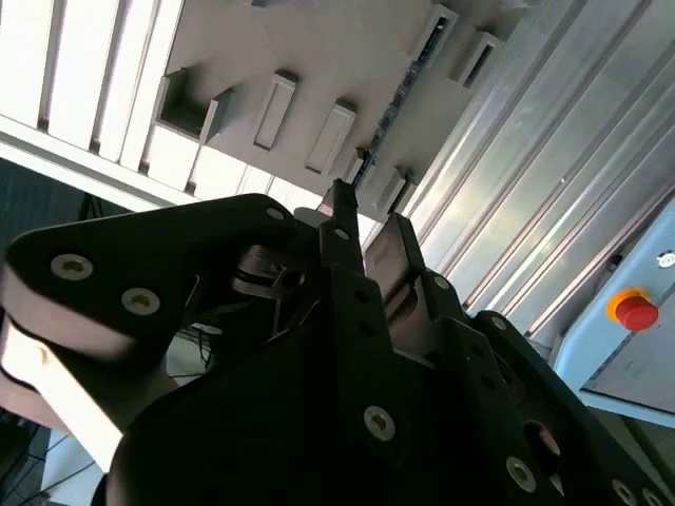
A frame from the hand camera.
The distance from the camera to the spot at (x=344, y=176) is 13.1 inches.
The direct distance between the spot at (x=126, y=70) and the spot at (x=344, y=176) works out to 7.1 inches.
The spot at (x=586, y=265) lies at roughly 15.2 inches from the camera.
The spot at (x=586, y=265) and the spot at (x=157, y=33) sit about 16.1 inches from each other.
The depth of the spot at (x=61, y=168) is 13.4 inches.
Looking through the camera, the spot at (x=126, y=70) is about 12.0 inches away.
